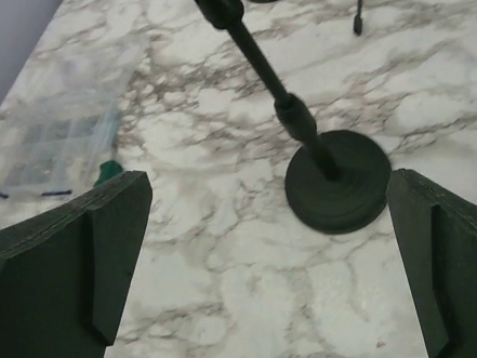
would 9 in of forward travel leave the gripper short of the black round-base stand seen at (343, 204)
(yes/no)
No
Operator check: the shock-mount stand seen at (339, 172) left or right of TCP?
Right
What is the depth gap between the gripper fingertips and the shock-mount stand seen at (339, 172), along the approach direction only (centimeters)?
15.2 cm
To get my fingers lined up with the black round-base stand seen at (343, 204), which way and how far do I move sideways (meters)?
0.062 m right
